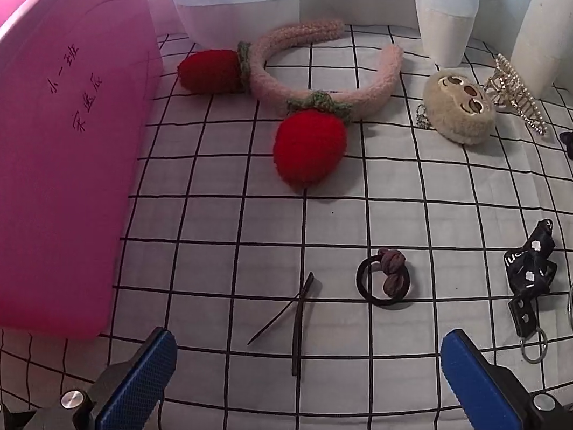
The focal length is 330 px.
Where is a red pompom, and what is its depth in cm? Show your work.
Location: (310, 141)
Edge pixels: (278, 128), (335, 166)
Size in the image = √((335 − 278)² + (166 − 128)²) = 69 px
Real size ≈ 5.2 cm
Depth = focal length × real size ÷ size in the image = 330 × 5.2 ÷ 69 = 24.9 cm
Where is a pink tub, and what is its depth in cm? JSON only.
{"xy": [74, 66], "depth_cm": 13.8}
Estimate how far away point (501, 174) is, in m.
0.262
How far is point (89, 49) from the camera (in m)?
0.150
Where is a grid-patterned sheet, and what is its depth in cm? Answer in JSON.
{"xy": [221, 243], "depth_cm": 23.7}
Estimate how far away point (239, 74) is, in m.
0.273
